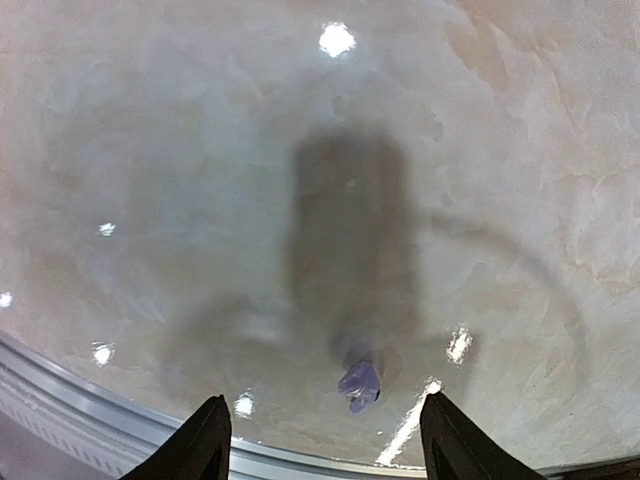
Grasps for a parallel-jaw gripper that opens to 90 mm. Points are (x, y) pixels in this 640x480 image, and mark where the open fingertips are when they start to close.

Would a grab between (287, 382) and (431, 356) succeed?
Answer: Yes

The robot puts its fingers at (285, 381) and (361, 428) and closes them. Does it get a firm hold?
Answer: No

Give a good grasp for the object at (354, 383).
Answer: [[315, 386], [404, 376]]

